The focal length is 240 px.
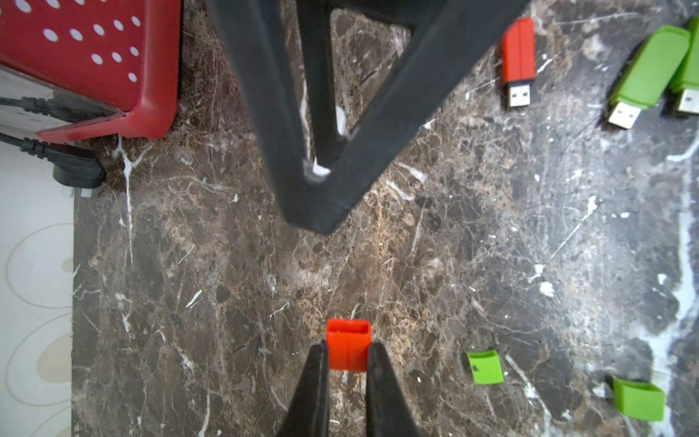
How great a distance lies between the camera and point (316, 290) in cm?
20.6

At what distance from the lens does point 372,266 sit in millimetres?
192

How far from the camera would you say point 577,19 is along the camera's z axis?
15.7cm

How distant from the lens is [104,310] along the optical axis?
0.918 ft

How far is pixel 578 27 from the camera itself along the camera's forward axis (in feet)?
0.515

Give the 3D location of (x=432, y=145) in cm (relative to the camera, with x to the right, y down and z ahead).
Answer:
(6.4, -5.1, 18.1)

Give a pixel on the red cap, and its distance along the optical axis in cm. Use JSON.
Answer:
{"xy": [348, 335], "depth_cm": 9.0}

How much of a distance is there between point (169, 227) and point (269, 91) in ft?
0.874

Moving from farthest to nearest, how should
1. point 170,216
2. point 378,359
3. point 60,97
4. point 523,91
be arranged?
point 170,216 → point 60,97 → point 523,91 → point 378,359

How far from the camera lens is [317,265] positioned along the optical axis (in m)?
0.206

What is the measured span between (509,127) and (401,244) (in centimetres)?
10.6

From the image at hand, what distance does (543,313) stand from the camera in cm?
16.0

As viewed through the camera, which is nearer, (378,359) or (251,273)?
(378,359)

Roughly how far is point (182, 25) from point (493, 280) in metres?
0.364

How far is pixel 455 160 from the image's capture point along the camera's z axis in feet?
0.579

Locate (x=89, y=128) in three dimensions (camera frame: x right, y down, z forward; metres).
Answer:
(-0.244, -0.080, 0.232)

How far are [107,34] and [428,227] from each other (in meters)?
0.282

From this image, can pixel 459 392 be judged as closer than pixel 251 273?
Yes
